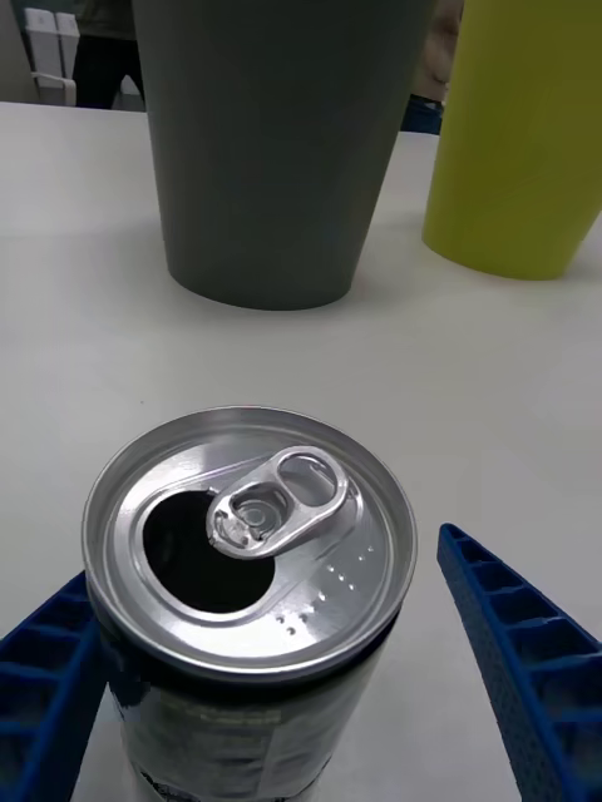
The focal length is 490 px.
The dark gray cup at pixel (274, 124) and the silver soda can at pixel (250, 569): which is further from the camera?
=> I'd go with the dark gray cup.
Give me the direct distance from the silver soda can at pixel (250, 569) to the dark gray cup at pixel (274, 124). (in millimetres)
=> Roughly 276mm.
